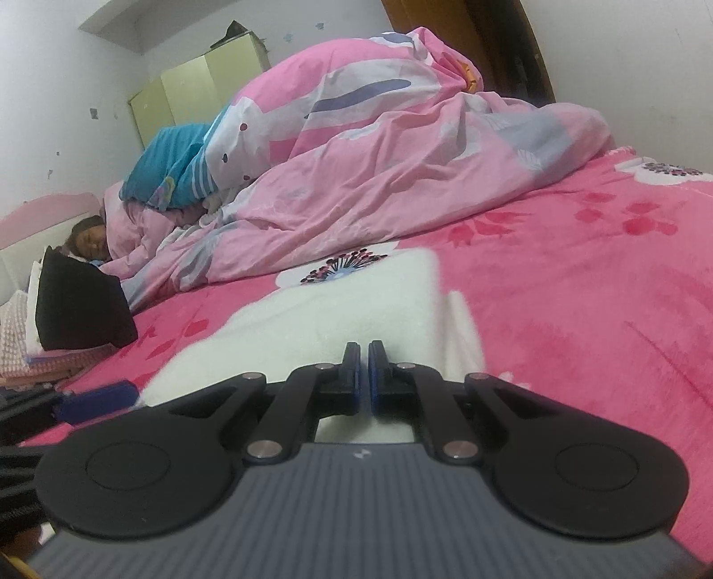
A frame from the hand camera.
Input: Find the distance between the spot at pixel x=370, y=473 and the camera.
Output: About 5.0 centimetres.
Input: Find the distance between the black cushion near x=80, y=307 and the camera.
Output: About 45.0 centimetres.
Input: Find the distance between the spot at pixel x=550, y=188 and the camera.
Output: About 43.9 centimetres.
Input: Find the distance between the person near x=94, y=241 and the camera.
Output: About 89.6 centimetres.
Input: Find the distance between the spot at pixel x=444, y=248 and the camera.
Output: About 38.0 centimetres.
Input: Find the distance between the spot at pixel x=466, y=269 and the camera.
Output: About 30.9 centimetres.
